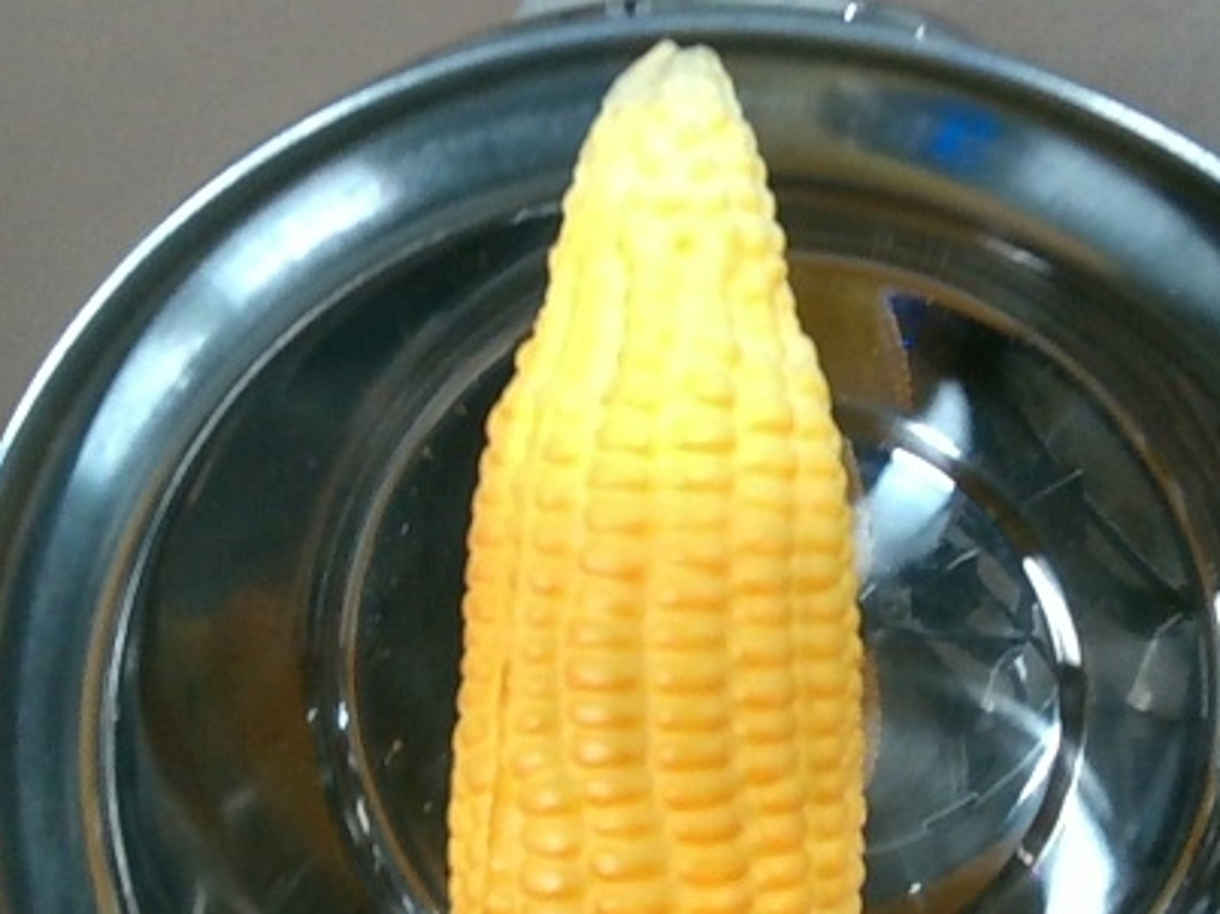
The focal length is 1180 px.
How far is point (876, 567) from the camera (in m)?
0.247
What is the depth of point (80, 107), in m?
0.294
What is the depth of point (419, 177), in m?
0.158
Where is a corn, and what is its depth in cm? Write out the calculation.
Pixel: (661, 703)
Edges: (464, 656), (864, 668)
Apparent size = sqrt((864 - 464)**2 + (668 - 656)**2) = 400 px
True size ~ 4.4 cm
Distance = focal length * true size / apparent size = 1180 * 4.4 / 400 = 13.0 cm
